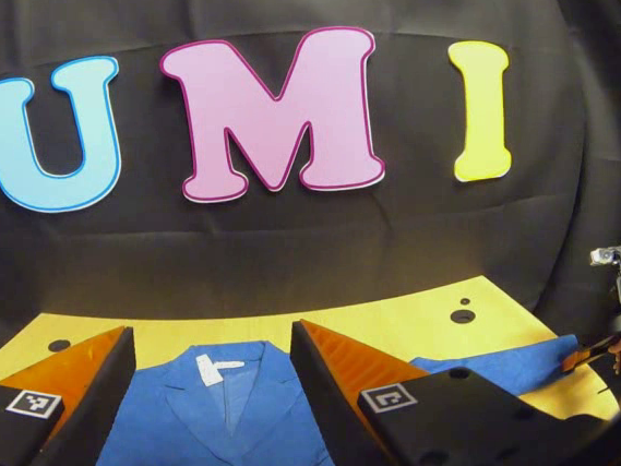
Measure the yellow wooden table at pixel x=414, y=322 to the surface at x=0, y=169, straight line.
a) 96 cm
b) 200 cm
a

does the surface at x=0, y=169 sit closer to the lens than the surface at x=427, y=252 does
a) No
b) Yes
b

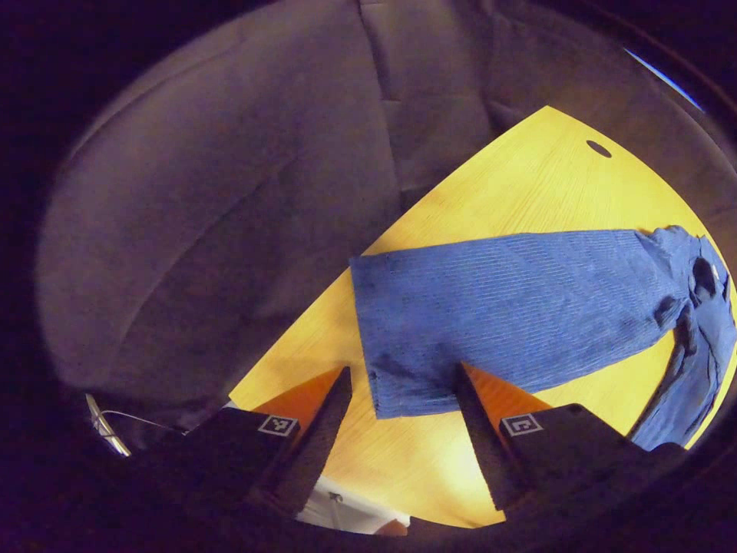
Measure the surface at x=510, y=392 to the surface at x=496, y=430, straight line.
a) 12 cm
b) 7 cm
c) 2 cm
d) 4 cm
d

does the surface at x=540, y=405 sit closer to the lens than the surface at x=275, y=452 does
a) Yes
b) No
b

